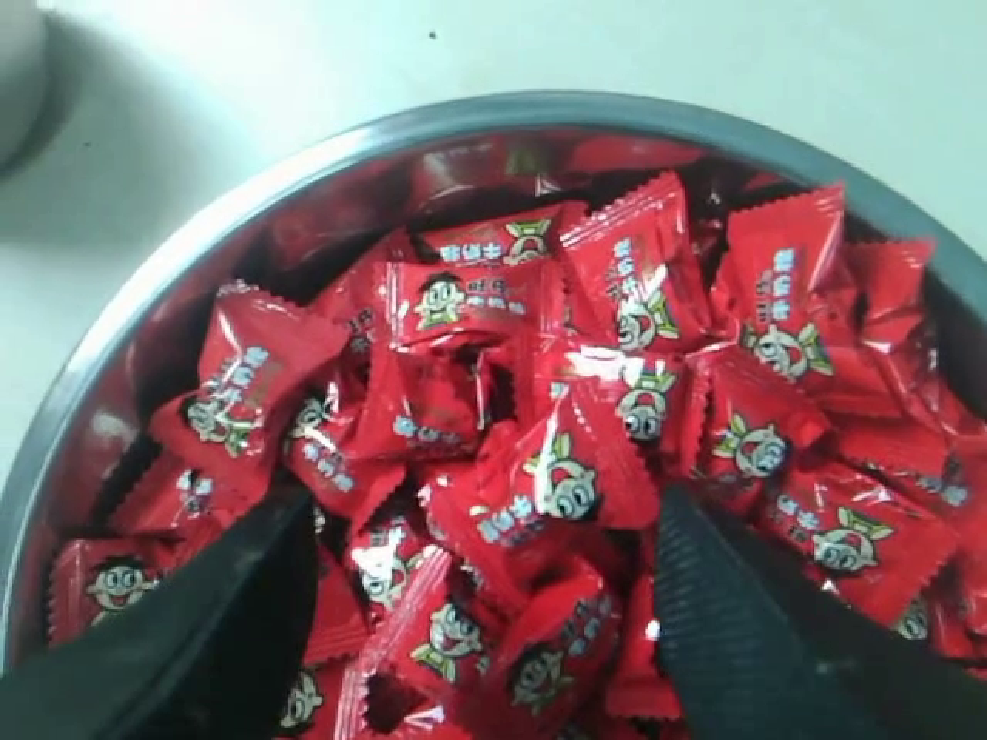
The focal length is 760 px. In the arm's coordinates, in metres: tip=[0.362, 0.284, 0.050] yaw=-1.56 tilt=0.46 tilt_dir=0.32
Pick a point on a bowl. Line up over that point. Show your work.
Bowl: at (420, 165)
Where the gripper would land: (502, 520)
Error right in the image: about -0.021 m
Error up in the image: about 0.073 m
Image right, in the arm's axes = (cos(yaw), sin(yaw)) = (cos(-1.56), sin(-1.56)) = (0.011, -1.000)
Image up, in the arm's axes = (-sin(yaw), cos(yaw)) = (1.000, 0.011)
Move = error right * image right + error up * image up = -0.021 * (0.011, -1.000) + 0.073 * (1.000, 0.011) = (0.073, 0.022) m
Goal = tip + move = (0.362, 0.284) + (0.073, 0.022) = (0.435, 0.306) m
Length of the move = sqrt(0.073^2 + 0.022^2) = 0.076 m
Already lined up (within 0.02 m)? 0.076 >= 0.02, so no
